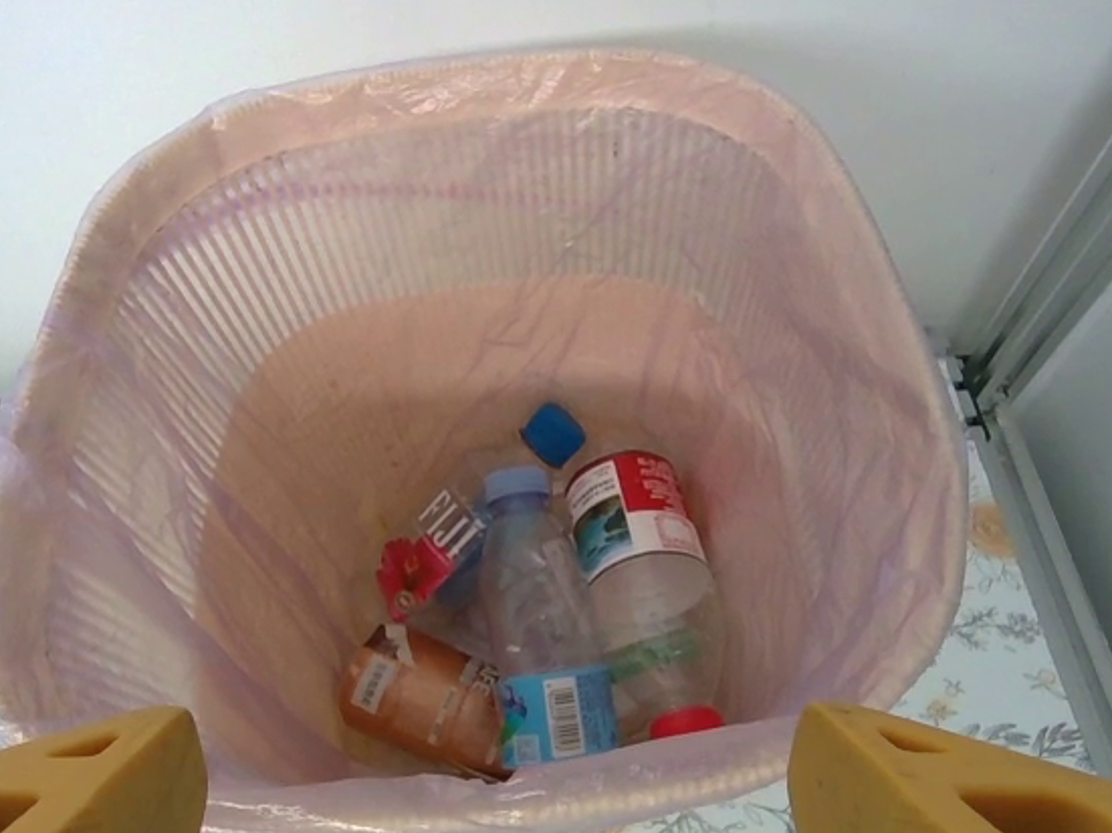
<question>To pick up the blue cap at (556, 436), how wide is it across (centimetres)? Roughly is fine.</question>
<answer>Roughly 3cm.</answer>
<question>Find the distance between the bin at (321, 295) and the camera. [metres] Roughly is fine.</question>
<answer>Roughly 0.35m.</answer>
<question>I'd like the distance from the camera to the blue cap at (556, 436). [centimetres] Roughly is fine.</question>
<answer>Roughly 42cm.</answer>
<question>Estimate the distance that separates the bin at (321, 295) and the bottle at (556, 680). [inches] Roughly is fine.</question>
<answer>Roughly 8in.</answer>
